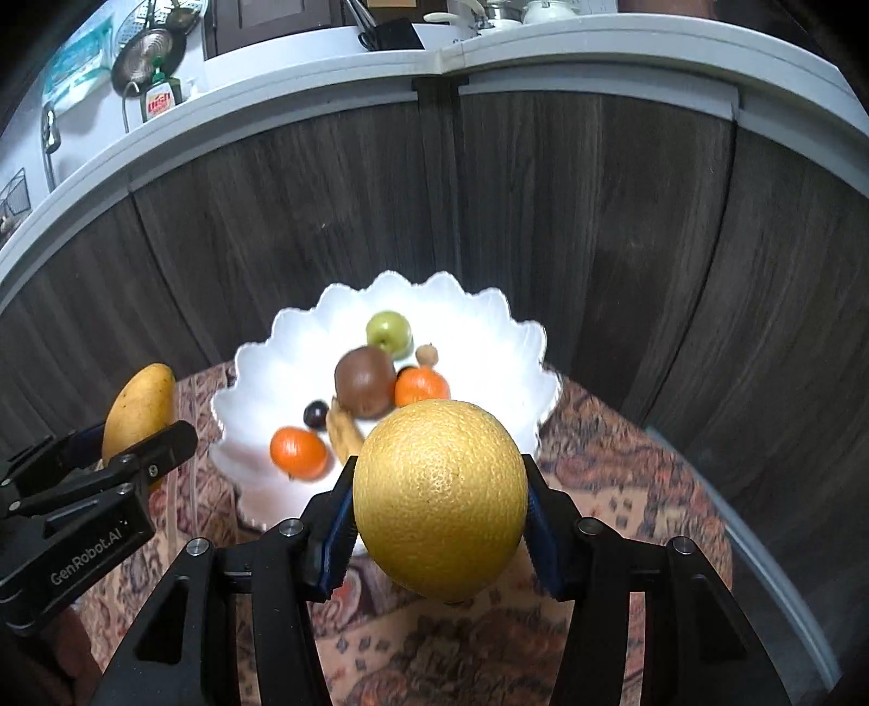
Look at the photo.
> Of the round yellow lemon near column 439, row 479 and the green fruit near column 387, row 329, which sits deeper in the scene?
green fruit
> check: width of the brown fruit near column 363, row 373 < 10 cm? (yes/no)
yes
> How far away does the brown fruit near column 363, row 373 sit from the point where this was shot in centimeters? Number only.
27.4
